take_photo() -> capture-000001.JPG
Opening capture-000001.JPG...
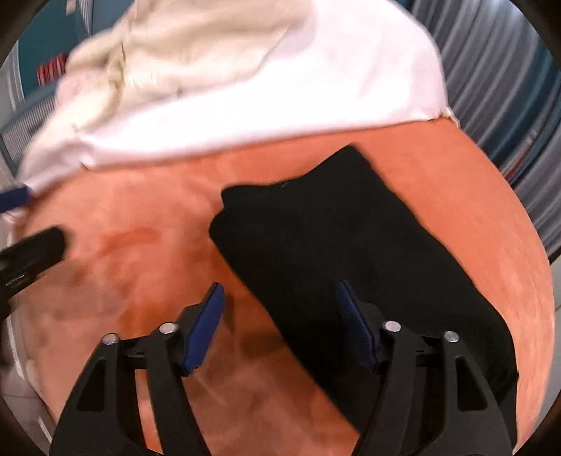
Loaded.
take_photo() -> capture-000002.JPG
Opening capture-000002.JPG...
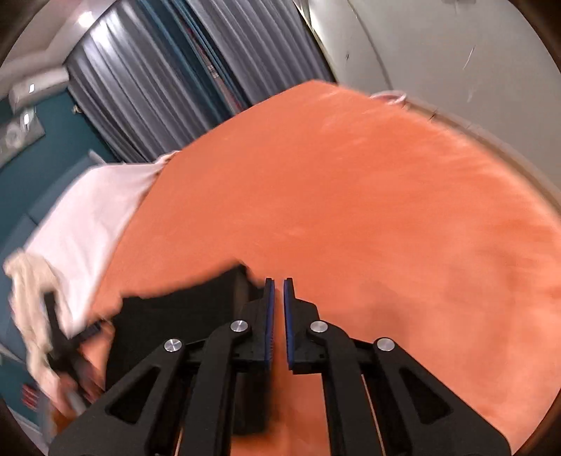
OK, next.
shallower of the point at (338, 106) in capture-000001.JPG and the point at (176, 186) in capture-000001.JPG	the point at (176, 186) in capture-000001.JPG
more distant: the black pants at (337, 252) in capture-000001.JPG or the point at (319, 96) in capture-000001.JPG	the point at (319, 96) in capture-000001.JPG
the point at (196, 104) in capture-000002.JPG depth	164.0 cm
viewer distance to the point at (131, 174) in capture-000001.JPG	16.5 cm
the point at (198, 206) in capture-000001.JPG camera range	16.6 cm
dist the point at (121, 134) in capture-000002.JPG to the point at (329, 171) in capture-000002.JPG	244.1 cm
